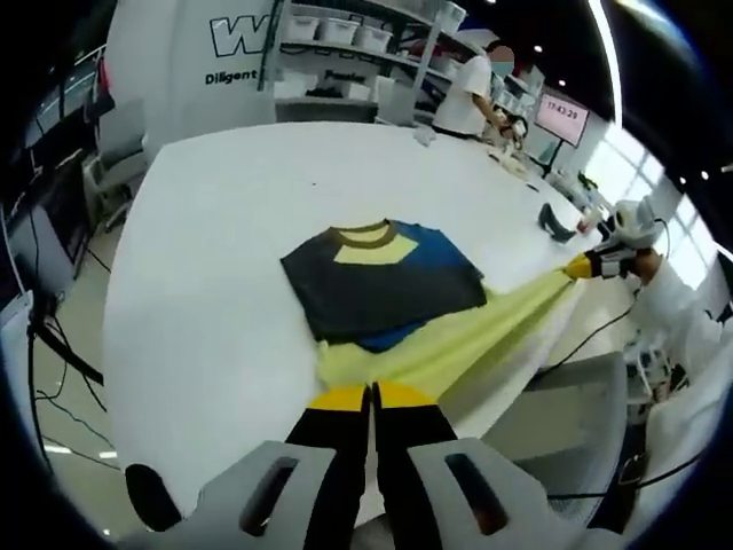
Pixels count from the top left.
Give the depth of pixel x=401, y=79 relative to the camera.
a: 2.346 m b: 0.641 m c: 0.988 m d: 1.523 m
a

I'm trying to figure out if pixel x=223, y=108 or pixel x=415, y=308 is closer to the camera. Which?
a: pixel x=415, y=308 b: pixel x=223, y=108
a

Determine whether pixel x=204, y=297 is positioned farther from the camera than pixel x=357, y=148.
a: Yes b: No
b

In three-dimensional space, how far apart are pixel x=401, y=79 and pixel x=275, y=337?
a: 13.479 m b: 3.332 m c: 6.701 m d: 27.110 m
b

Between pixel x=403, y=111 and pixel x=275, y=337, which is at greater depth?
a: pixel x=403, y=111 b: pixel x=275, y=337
a

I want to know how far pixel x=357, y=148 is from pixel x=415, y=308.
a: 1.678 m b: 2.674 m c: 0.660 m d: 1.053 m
c

